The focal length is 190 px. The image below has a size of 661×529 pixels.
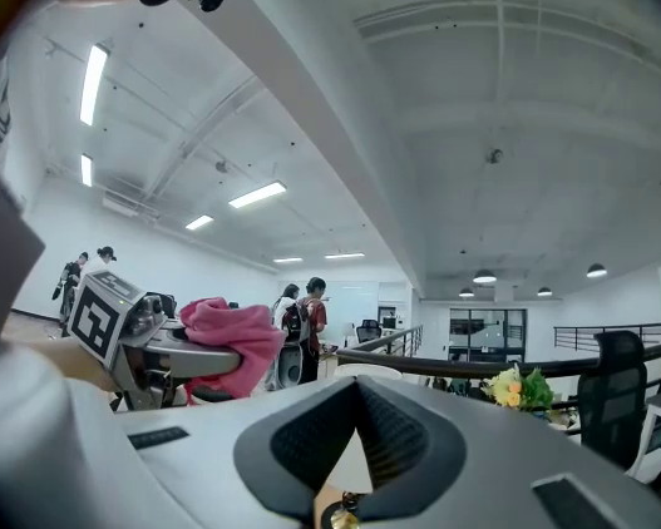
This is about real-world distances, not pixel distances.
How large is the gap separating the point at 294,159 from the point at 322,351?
9.422 ft

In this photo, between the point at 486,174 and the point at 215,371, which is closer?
the point at 215,371

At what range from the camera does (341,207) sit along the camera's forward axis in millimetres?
4182

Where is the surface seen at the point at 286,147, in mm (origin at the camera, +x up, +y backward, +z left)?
(1773, -2652, 696)

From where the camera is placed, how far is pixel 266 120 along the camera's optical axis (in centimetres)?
218.3

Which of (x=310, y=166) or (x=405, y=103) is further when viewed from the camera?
(x=310, y=166)

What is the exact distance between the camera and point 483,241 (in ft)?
12.871

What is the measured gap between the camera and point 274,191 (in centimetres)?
253.4

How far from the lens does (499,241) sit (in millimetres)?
3692

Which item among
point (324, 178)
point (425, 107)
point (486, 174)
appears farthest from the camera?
point (324, 178)

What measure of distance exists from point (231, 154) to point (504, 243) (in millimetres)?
6307

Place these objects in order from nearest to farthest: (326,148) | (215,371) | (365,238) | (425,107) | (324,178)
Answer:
(215,371)
(326,148)
(425,107)
(324,178)
(365,238)

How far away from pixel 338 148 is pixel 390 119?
5.169 feet

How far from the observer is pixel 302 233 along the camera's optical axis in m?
5.689

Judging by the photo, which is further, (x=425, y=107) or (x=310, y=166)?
(x=310, y=166)

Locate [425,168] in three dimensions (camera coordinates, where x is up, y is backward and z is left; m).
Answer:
(1.533, -2.571, -1.444)

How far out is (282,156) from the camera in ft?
9.298

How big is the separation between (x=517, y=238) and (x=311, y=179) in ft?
16.398

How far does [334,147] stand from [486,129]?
87.85 inches

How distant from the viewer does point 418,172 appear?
268.0 centimetres

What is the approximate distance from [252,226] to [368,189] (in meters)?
4.724

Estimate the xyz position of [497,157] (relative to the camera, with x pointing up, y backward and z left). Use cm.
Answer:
(113.2, -134.3, -163.1)

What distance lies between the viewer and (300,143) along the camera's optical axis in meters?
2.571
